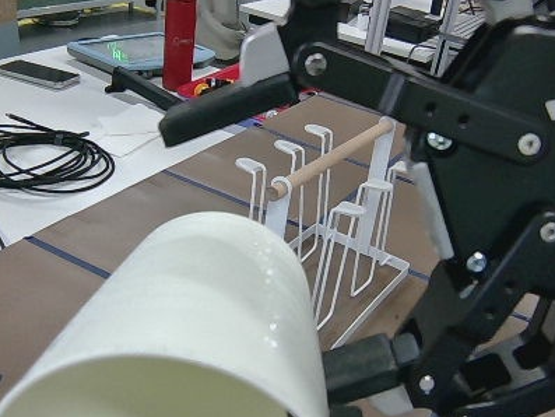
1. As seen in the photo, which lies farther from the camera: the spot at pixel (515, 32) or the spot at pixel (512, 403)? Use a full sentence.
Ranking the spot at pixel (515, 32) and the spot at pixel (512, 403) by depth, the farther comes out as the spot at pixel (512, 403).
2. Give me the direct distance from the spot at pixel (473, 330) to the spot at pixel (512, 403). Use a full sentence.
Going straight from the spot at pixel (473, 330) to the spot at pixel (512, 403) covers 3.1 centimetres.
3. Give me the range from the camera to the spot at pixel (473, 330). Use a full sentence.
The distance from the camera to the spot at pixel (473, 330) is 18.5 centimetres.
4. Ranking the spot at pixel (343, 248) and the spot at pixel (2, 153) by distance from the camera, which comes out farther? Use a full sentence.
Ranking the spot at pixel (343, 248) and the spot at pixel (2, 153) by depth, the farther comes out as the spot at pixel (2, 153).
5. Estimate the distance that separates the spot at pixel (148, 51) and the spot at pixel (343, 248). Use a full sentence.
Measured point to point, the spot at pixel (148, 51) and the spot at pixel (343, 248) are 91.9 centimetres apart.
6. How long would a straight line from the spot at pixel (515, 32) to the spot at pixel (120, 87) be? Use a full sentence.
The distance from the spot at pixel (515, 32) to the spot at pixel (120, 87) is 127.2 centimetres.
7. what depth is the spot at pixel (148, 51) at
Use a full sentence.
The distance from the camera to the spot at pixel (148, 51) comes out to 152.6 centimetres.
